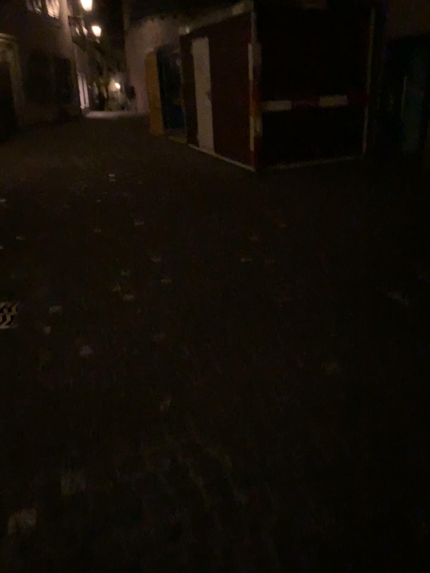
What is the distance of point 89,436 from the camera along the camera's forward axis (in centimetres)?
204

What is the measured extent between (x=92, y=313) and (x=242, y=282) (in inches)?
42.7

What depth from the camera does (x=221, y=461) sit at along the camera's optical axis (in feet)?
6.12

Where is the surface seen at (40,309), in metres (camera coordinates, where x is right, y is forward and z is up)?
(-1.20, 3.31, -0.20)

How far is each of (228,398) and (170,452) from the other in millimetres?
416

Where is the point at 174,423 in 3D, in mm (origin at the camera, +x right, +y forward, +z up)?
(-172, 2086, -624)

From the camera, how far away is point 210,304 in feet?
10.4

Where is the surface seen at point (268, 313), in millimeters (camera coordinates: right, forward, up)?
(343, 2998, -208)

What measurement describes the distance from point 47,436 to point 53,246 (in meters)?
2.90

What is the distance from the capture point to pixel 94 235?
4.88m

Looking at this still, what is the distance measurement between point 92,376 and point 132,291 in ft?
3.55

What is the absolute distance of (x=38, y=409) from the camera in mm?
2238

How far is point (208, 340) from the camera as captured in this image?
2748mm

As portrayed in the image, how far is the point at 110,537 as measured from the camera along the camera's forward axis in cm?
158

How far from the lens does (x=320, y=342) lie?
8.65 ft

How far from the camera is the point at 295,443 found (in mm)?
1935

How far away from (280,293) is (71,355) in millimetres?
1423
